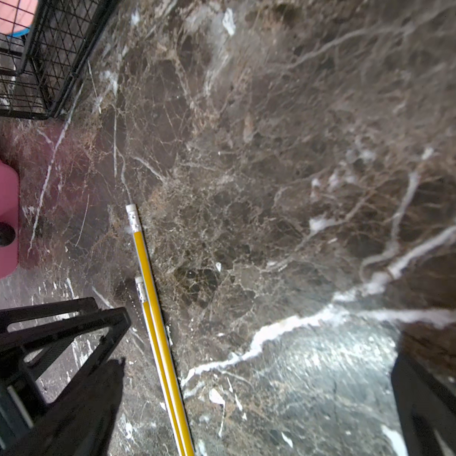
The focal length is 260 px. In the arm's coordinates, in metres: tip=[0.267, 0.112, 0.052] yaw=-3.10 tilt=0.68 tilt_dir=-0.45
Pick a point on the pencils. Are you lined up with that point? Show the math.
Pencils: at (155, 315)
Spot straight below the gripper: (303, 325)
Error right in the image ≈ -0.113 m
Error up in the image ≈ -0.025 m (measured in the arm's xy plane; from this camera angle, the point appears above the landing spot)
Image right, in the arm's axes = (cos(yaw), sin(yaw)) = (cos(-3.10), sin(-3.10)) = (-0.999, -0.042)
Image up, in the arm's axes = (-sin(yaw), cos(yaw)) = (0.042, -0.999)
Move = error right × image right + error up × image up = -0.113 × (-0.999, -0.042) + (-0.025) × (0.042, -0.999) = (0.112, 0.030) m
Goal = tip + move = (0.267, 0.112) + (0.112, 0.030) = (0.379, 0.142) m
Length of the move = √(0.112² + 0.030²) = 0.116 m
Lined up (within 0.02 m)? 0.116 ≥ 0.02, so no
